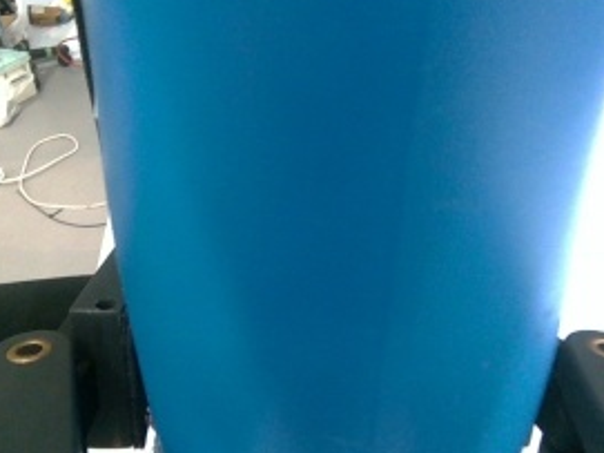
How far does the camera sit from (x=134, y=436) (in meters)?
0.077

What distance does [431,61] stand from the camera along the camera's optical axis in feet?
0.132

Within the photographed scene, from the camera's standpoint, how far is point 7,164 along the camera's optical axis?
1.894 m

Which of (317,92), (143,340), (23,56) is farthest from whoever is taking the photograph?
(23,56)

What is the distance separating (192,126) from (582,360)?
0.066 m

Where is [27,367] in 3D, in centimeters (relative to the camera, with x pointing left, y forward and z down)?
(3.9, 6.5, 2.0)

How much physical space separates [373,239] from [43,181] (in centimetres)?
198.3

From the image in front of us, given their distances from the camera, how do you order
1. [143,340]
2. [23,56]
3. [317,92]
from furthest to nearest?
[23,56] → [143,340] → [317,92]

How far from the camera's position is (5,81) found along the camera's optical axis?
7.831 feet

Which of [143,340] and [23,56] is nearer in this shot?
[143,340]

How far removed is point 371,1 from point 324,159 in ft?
0.043

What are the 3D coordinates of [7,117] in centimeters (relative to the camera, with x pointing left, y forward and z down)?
(147.4, 228.2, -55.0)

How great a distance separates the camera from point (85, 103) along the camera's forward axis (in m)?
2.310

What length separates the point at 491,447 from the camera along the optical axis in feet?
0.216

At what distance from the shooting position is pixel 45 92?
2509 millimetres

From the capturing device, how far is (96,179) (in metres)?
1.742

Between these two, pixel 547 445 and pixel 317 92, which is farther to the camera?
pixel 547 445

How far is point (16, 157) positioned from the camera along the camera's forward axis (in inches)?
76.23

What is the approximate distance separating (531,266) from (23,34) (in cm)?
385.2

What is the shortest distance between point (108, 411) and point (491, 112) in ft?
0.230

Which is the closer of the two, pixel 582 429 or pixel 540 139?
pixel 540 139

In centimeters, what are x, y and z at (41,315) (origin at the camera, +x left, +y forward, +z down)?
(18.1, 31.8, 6.2)
